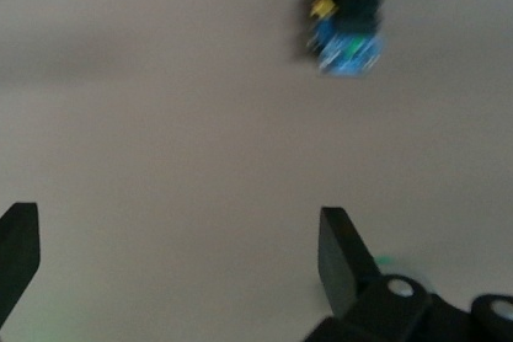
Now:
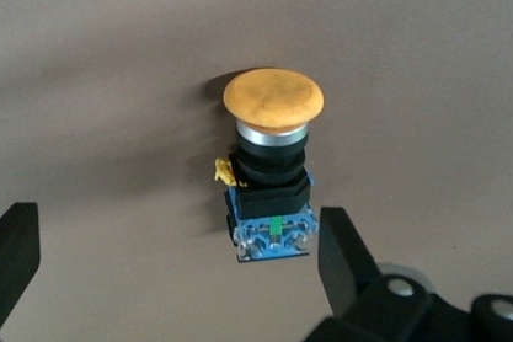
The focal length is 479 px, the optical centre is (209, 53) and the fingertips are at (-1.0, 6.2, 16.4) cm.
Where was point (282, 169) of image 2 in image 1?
[368, 4]
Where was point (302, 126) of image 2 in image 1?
out of view
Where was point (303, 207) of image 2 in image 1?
[375, 36]
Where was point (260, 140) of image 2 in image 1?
out of view
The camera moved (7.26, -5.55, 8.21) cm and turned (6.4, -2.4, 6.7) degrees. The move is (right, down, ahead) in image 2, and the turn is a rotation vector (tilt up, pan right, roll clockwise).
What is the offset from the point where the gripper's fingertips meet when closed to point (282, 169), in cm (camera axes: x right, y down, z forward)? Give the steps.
Match in image 1: (368, 4)
Lens distortion: small
With the camera's turn undone = (368, 4) rotated by (-6.4, 2.4, -6.7) degrees = (386, 38)
Disparity in y = 38 - 169 = -131 px
Pixels from centre = 38 - 53 = -15 px
Depth = (focal length × move down - pixels from centre × move ahead) / disparity = (479 × (-5.55) - (-15) × 8.21) / (-131) = (-2658.45 - (-123.15)) / (-131) = -2535.3 / (-131) = 19.4 cm
Right of the camera = (x - centre x) × depth / focal length = (282 - 209) × 19.4 / 479 = 3.0 cm
Down from the camera = (y - centre y) × depth / focal length = (169 - 53) × 19.4 / 479 = 4.7 cm
Offset = (right, down, depth) - fingertips = (3.0, 4.7, 19.4) - (-1.0, 6.2, 16.4) = (4.0, -1.5, 3.0) cm
Between the fingers? no
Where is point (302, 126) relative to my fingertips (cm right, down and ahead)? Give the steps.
Match in image 1: out of view, so can't triangulate
Depth ≈ 18.1 cm
Right of the camera = (x - centre x) × depth / focal length = (302 - 209) × 18.1 / 479 = 3.5 cm
Down from the camera = (y - centre y) × depth / focal length = (126 - 53) × 18.1 / 479 = 2.8 cm
Offset = (right, down, depth) - fingertips = (3.5, 2.8, 18.1) - (-1.0, 6.2, 16.4) = (4.5, -3.4, 1.7) cm
Between the fingers? no
